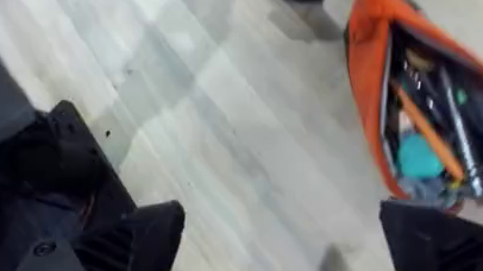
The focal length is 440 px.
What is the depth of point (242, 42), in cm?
50.6
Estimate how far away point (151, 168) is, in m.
0.519
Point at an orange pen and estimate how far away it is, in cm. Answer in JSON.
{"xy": [425, 132], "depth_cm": 37.7}
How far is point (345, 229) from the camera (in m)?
0.432
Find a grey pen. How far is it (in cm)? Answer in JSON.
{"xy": [464, 146], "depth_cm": 35.9}
